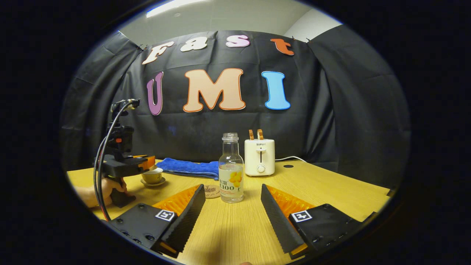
To push the small tan teacup @ <152, 176> toward the yellow label @ <233, 171>, should I put my hand on the right or left side of the small tan teacup @ <152, 176>, as seen from the camera?
Answer: left
Which direction, right or left, would a camera pan that heads away from the small tan teacup @ <152, 176>?
Answer: right
